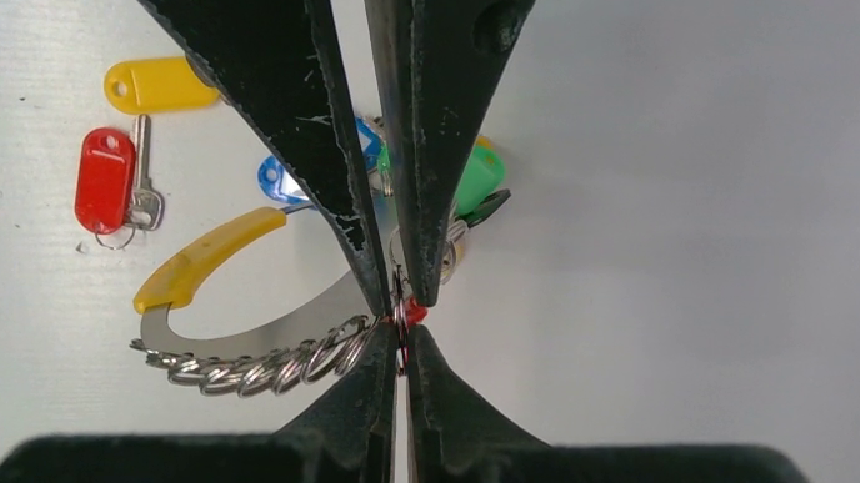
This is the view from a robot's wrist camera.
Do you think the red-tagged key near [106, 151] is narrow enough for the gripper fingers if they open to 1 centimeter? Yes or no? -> No.
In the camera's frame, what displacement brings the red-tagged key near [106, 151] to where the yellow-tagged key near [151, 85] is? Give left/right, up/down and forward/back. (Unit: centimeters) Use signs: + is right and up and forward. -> (2.3, 2.7, -0.7)
